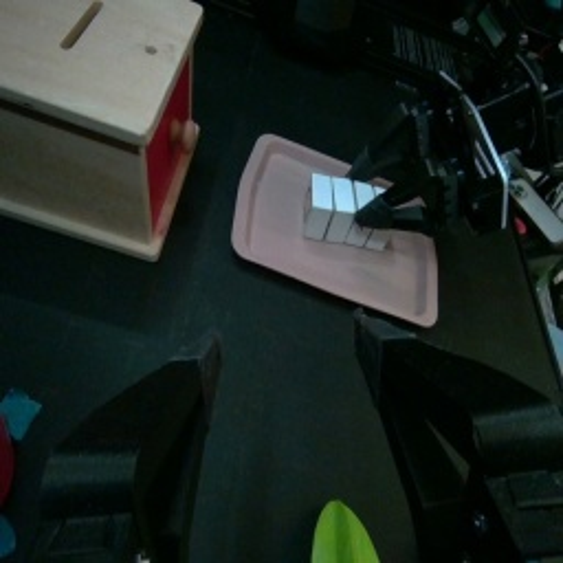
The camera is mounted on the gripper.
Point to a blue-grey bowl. I can't tell, because I don't see any blue-grey bowl.
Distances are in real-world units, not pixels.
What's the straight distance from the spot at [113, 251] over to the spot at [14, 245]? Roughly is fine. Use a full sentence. Measured point to point, the spot at [113, 251] and the spot at [14, 245] are 80mm apart.
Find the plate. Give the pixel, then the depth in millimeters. [276, 210], 381mm
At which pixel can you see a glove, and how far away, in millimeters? I don't see a glove.
